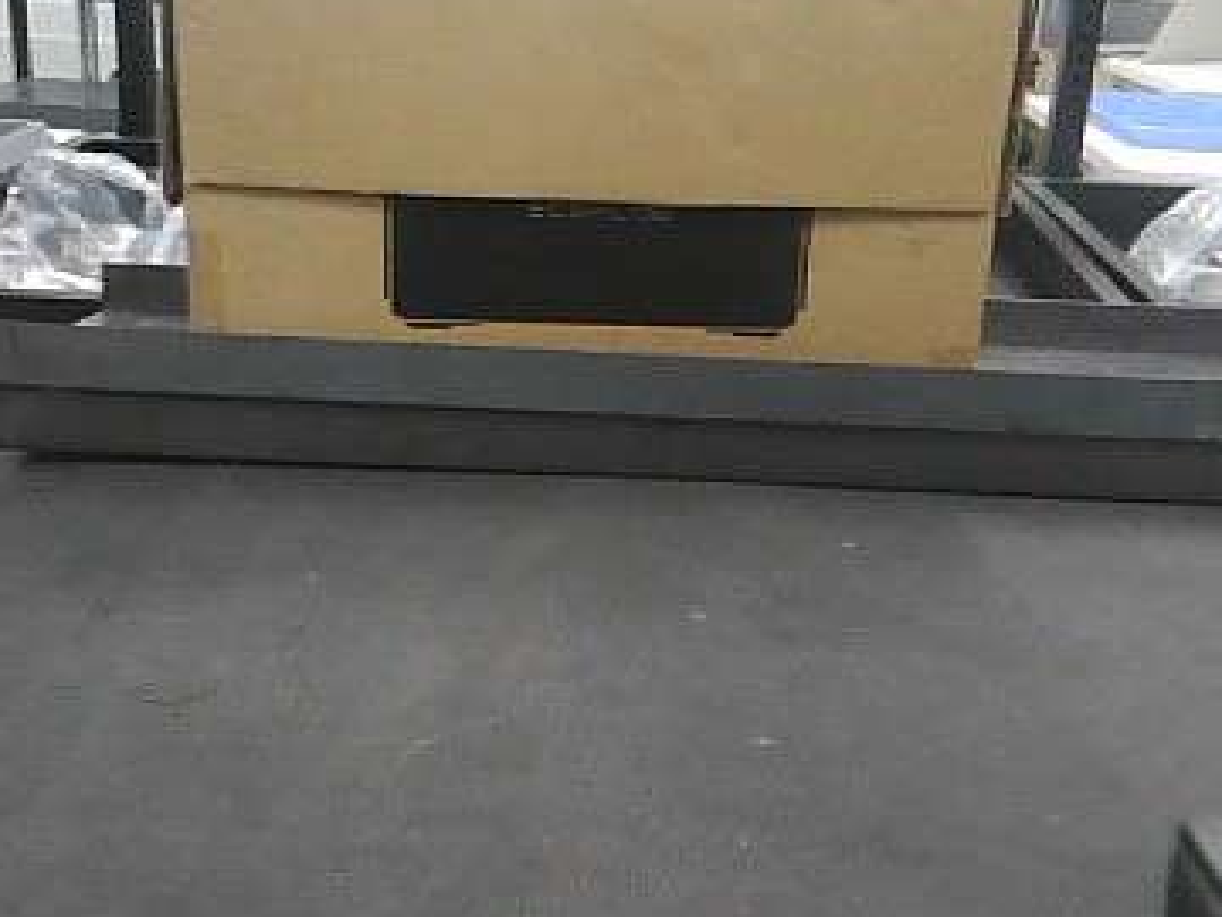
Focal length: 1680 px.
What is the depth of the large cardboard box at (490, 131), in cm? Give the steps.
Real size ~ 45.0 cm
Edges: (178, 118), (1006, 155)
Size in the image = sqrt((1006 - 178)**2 + (155 - 118)**2) = 829 px
Distance from the camera = focal length * real size / size in the image = 1680 * 45.0 / 829 = 91.2 cm
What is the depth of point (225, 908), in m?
0.591
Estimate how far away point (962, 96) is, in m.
0.916
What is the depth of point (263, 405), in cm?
94.1
